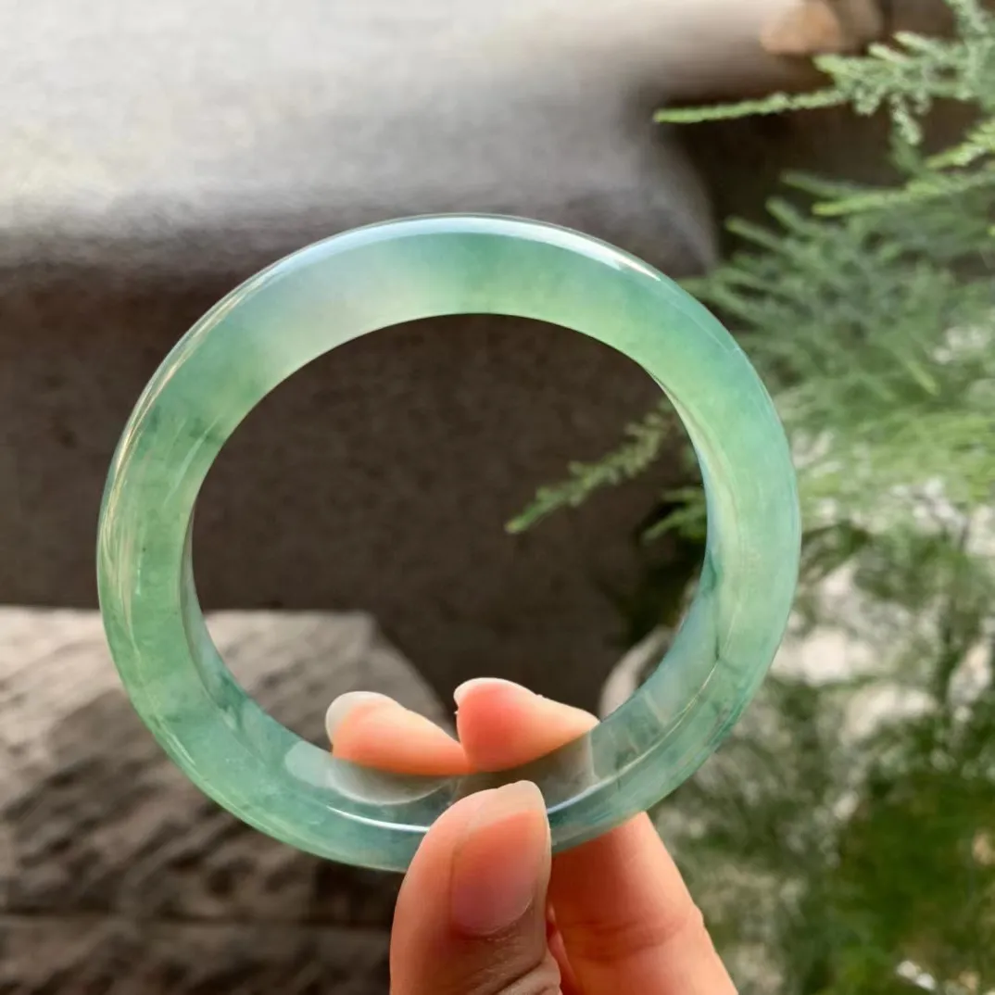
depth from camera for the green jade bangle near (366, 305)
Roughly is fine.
7 in.
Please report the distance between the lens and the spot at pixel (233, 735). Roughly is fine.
7 in.
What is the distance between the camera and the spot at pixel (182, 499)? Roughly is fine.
7 in.
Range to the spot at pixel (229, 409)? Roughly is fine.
7 in.
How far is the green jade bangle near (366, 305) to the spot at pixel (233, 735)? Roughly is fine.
2 in.
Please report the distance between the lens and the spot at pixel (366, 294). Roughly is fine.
7 in.
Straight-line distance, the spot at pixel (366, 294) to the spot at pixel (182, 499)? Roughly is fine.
1 in.
